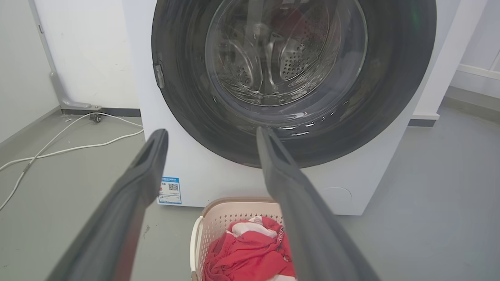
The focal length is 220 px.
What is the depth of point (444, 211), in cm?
67.2
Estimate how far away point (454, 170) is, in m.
0.83
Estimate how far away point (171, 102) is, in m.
0.46
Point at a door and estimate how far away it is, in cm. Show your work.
Pixel: (388, 52)
Opposite edges: (152, 65), (427, 65)
Apparent size = 427 - 152 = 275 px
True size ≈ 48.7 cm
Depth = focal length · true size / apparent size = 220 · 48.7 / 275 = 39.0 cm
